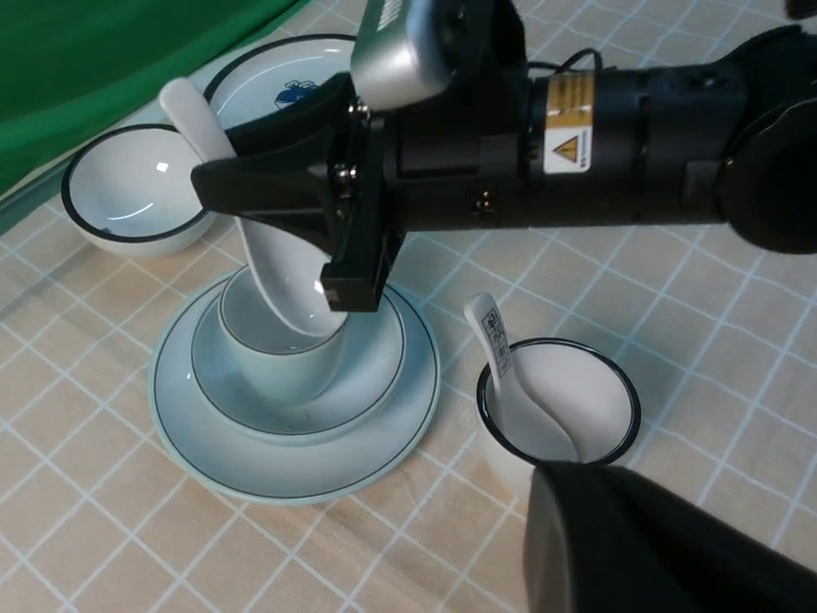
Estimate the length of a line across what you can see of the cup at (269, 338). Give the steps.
Physical span ~ 7.5 cm
Edge pixels: (219, 314), (337, 372)
Apparent span = sqrt((337 - 219)**2 + (372 - 314)**2) = 131 px
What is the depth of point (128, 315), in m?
0.537
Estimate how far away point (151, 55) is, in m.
0.678
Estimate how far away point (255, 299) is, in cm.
43.1
